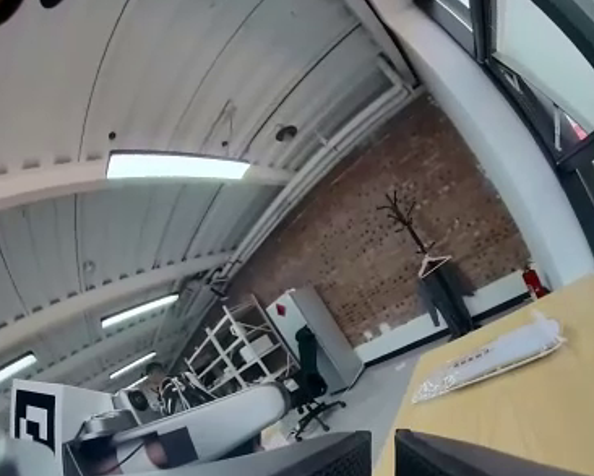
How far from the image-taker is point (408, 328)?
270.5cm

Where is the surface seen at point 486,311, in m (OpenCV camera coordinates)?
(2.026, 0.708, 2.049)

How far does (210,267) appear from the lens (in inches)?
169.77

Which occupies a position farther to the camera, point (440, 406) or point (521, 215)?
point (521, 215)

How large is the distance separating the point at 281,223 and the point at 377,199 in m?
1.547

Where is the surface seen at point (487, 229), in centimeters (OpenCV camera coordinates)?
(191.8, -20.1, 208.1)

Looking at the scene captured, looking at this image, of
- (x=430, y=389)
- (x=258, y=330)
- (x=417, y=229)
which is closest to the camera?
(x=430, y=389)

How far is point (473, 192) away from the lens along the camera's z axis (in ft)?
7.142

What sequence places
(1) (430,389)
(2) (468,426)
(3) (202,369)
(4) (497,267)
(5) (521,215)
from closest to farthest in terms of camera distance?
(2) (468,426)
(1) (430,389)
(5) (521,215)
(4) (497,267)
(3) (202,369)

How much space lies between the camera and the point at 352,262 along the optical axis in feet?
10.404

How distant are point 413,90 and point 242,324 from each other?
4216mm

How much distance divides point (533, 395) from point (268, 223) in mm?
3555

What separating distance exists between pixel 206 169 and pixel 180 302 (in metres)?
3.410

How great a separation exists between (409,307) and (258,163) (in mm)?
2526

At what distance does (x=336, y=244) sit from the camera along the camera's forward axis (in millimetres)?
3307

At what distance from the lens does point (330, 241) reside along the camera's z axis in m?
3.373

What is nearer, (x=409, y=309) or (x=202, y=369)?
(x=409, y=309)

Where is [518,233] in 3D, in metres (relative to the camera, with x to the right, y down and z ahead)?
(2.166, -0.201, 1.864)

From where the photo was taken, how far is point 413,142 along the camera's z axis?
2.585 metres

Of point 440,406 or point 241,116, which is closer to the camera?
point 440,406

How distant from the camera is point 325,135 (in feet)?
10.577

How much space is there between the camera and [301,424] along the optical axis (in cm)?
226.4

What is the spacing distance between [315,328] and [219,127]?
2450mm
